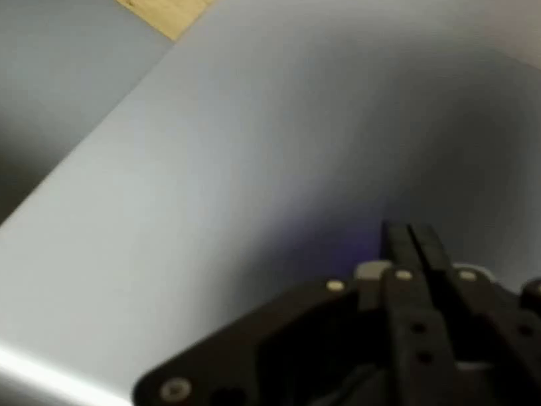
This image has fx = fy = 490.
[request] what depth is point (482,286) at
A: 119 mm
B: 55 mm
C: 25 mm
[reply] A
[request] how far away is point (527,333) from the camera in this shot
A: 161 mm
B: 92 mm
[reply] B
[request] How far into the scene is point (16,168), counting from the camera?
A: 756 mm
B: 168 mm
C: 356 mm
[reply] A
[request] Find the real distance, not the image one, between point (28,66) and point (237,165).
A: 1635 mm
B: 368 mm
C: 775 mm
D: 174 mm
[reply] C
